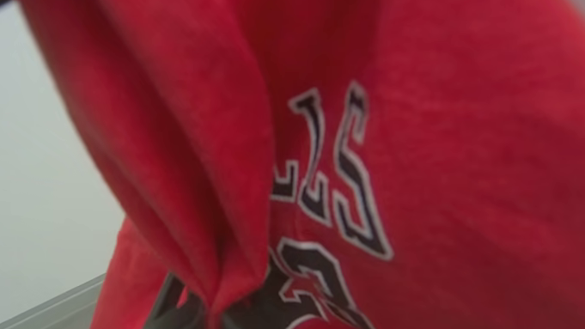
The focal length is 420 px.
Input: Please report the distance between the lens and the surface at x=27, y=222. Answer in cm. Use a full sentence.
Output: The range from the camera to the surface at x=27, y=222 is 64 cm.
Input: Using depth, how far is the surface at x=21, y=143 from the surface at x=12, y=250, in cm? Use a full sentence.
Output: The real-world distance between the surface at x=21, y=143 and the surface at x=12, y=250 is approximately 18 cm.
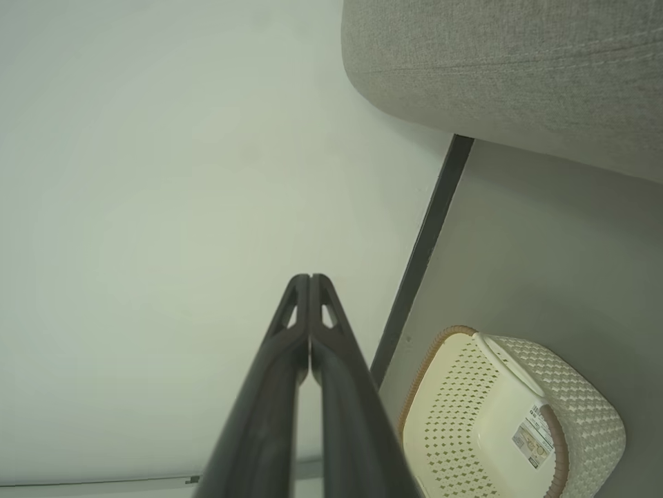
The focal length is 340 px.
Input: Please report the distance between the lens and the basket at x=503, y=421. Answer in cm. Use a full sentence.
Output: The range from the camera to the basket at x=503, y=421 is 53 cm.
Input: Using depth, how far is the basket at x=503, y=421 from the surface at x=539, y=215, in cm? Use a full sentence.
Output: The real-world distance between the basket at x=503, y=421 and the surface at x=539, y=215 is approximately 33 cm.
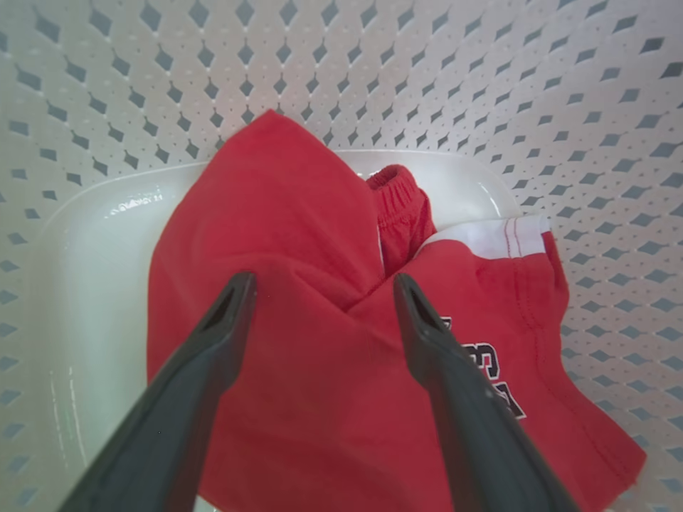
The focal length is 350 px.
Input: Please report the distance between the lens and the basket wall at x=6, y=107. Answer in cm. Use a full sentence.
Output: The range from the camera to the basket wall at x=6, y=107 is 9 cm.
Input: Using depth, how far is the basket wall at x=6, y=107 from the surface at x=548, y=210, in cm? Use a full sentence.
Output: The real-world distance between the basket wall at x=6, y=107 and the surface at x=548, y=210 is approximately 22 cm.
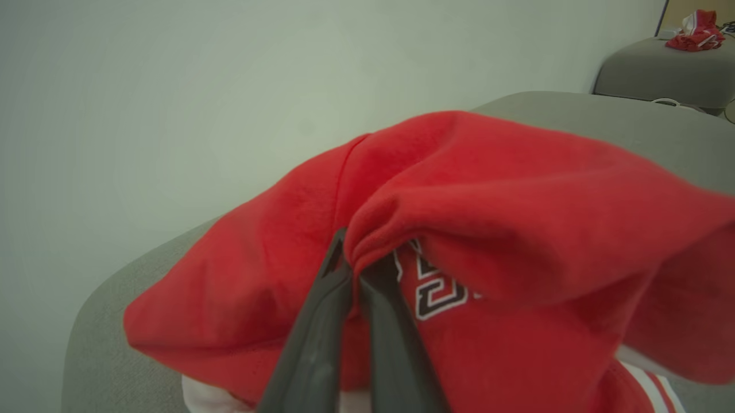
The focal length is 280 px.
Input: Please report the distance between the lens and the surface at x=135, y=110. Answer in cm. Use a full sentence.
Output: The range from the camera to the surface at x=135, y=110 is 30 cm.
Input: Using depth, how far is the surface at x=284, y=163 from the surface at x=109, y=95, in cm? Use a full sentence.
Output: The real-world distance between the surface at x=284, y=163 and the surface at x=109, y=95 is approximately 21 cm.
